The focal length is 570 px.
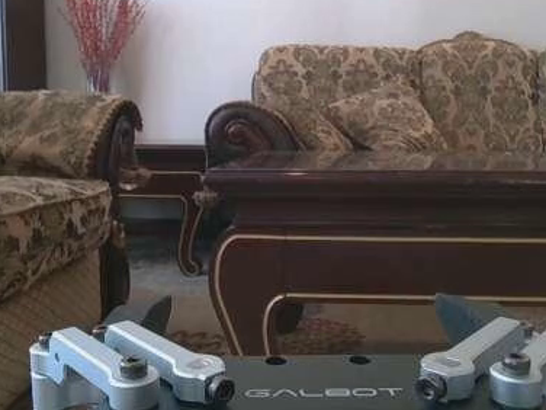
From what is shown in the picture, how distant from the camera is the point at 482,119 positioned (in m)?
2.632

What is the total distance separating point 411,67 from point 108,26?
155.8 cm

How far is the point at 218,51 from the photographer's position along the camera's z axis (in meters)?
3.022

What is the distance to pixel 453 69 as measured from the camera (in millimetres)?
2664

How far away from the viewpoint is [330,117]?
248.4 cm

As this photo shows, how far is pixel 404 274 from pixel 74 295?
0.867m

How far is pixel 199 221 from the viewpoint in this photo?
229.6 cm

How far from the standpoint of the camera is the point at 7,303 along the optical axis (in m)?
1.101

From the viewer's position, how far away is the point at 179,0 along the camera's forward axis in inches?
118.21

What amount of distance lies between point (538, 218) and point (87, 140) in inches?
43.67

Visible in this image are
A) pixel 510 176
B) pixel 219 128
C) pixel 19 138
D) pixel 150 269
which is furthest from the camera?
pixel 150 269

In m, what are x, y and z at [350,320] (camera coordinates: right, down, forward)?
(0.239, 0.353, 1.780)

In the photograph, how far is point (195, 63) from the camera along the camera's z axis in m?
3.038

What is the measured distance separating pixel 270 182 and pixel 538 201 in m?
0.407

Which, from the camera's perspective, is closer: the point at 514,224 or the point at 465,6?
the point at 514,224

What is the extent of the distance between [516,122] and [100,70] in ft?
6.698

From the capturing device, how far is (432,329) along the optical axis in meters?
1.707

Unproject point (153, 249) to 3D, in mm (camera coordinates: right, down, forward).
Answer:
(-583, 213, 2807)

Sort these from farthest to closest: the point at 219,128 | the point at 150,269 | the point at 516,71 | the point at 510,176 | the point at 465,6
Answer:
the point at 465,6
the point at 516,71
the point at 150,269
the point at 219,128
the point at 510,176

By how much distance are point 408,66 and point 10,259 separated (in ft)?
6.993

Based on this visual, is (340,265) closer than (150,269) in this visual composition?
Yes

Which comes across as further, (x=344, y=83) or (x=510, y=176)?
(x=344, y=83)

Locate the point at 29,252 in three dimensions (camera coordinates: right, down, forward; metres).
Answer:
(-0.449, 0.086, 1.061)
